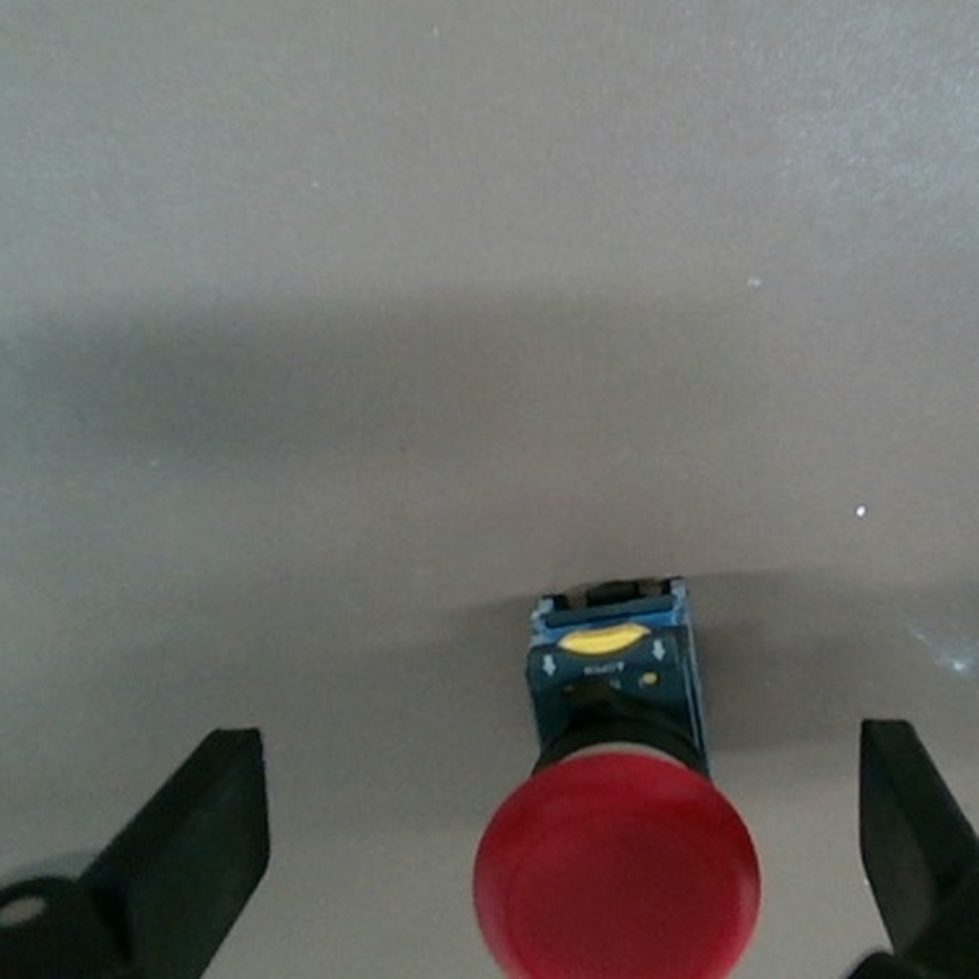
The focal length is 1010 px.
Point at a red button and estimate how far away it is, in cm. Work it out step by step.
Position in the image: (614, 868)
Edges: (476, 866), (756, 866)
Size in pixels = 756 - 476 = 280 px
Actual size ≈ 3.8 cm
Distance from the camera = focal length · actual size / size in pixels = 1010 · 3.8 / 280 = 13.7 cm
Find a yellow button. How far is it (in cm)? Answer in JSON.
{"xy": [614, 640], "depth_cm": 17.3}
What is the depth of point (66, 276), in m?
0.195
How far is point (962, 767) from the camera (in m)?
0.212
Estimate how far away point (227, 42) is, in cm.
18.8
